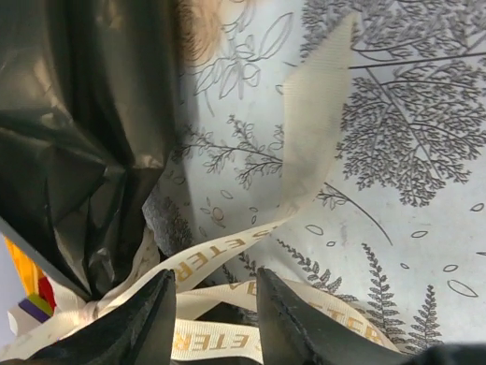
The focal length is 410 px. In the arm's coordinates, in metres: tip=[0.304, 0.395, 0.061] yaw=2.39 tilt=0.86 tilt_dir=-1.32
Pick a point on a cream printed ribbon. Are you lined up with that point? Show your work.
Cream printed ribbon: pixel (317, 83)
Where the gripper would land if lowered vertically: (298, 232)
Gap right in the picture ~ 0.004 m
Gap up in the picture ~ 0.065 m
Picture right, in the arm's axes = (cos(yaw), sin(yaw)) = (cos(2.39), sin(2.39)) = (-0.731, 0.683)
Picture up, in the arm's axes = (-sin(yaw), cos(yaw)) = (-0.683, -0.731)
Move = gap right * picture right + gap up * picture up = 0.004 * (-0.731, 0.683) + 0.065 * (-0.683, -0.731) = (-0.047, -0.045) m
Target = tip + move = (0.304, 0.395) + (-0.047, -0.045) = (0.257, 0.350) m
Length of the move = sqrt((-0.047)**2 + (-0.045)**2) = 0.065 m
Lined up (within 0.02 m)? 0.065 >= 0.02, so no
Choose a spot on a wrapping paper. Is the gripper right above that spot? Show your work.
Wrapping paper: pixel (451, 236)
Where the gripper would land if lowered vertically: (298, 232)
Gap right in the picture ~ 0.061 m
Gap up in the picture ~ 0.020 m
Picture right, in the arm's axes = (cos(yaw), sin(yaw)) = (cos(2.39), sin(2.39)) = (-0.731, 0.683)
Picture up, in the arm's axes = (-sin(yaw), cos(yaw)) = (-0.683, -0.731)
Move = gap right * picture right + gap up * picture up = 0.061 * (-0.731, 0.683) + 0.020 * (-0.683, -0.731) = (-0.058, 0.027) m
Target = tip + move = (0.304, 0.395) + (-0.058, 0.027) = (0.246, 0.422) m
Length of the move = sqrt((-0.058)**2 + 0.027**2) = 0.064 m
Lined up (within 0.02 m)? 0.064 >= 0.02, so no
